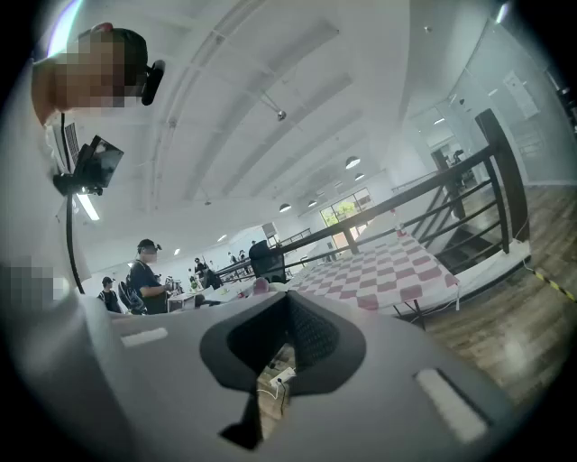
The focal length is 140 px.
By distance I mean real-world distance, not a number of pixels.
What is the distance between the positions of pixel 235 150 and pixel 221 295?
3.612 m

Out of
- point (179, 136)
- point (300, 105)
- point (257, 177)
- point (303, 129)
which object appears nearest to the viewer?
point (179, 136)

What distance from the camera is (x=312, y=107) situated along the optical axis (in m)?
2.961

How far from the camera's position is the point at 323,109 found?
3015 mm

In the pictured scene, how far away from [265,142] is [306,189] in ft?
10.038

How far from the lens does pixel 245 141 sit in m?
3.276

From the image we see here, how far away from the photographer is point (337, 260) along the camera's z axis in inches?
46.62

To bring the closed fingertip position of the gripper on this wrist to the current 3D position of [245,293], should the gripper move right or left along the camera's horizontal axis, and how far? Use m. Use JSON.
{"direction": "left", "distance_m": 0.508}

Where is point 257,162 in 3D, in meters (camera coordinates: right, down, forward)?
(-1.039, -2.108, 4.133)

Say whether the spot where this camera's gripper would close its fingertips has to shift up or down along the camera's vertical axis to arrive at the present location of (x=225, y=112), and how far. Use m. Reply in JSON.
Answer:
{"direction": "up", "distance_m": 2.521}

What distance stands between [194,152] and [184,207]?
223.6 cm

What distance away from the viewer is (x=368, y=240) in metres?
1.131

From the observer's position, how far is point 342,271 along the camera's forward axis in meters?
0.911

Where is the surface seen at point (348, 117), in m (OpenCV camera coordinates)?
(1.902, -3.550, 3.504)

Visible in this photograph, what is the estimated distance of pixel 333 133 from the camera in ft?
13.169

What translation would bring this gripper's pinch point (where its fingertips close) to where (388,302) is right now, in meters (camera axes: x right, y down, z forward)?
(0.415, 0.257, 0.346)

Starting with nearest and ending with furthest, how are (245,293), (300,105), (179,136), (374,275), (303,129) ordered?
(374,275) → (245,293) → (179,136) → (300,105) → (303,129)

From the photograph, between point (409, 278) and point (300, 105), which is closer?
point (409, 278)

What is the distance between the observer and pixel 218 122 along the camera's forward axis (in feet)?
7.836

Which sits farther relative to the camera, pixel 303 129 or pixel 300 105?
pixel 303 129

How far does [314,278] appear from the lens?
1015mm

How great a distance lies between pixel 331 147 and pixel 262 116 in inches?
115.54

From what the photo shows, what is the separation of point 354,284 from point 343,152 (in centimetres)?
577.5

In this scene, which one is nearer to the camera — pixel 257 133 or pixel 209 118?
pixel 209 118

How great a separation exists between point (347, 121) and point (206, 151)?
4.423 meters

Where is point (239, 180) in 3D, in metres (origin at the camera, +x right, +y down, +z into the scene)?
(-1.758, -1.681, 4.504)

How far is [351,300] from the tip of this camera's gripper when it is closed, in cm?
59.5
